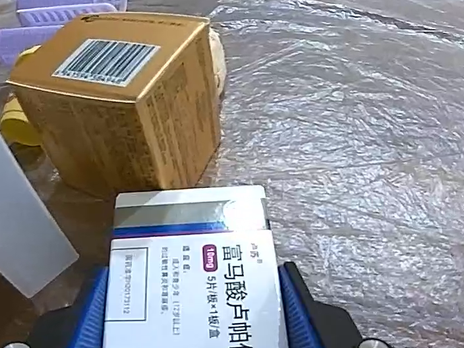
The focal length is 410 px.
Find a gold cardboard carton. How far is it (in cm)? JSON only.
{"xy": [122, 103], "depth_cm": 10.6}
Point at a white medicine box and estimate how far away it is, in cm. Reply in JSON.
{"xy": [195, 347], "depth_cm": 9.5}
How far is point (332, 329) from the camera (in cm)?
8.2
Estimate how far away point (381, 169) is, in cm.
14.6
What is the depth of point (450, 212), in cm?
12.9
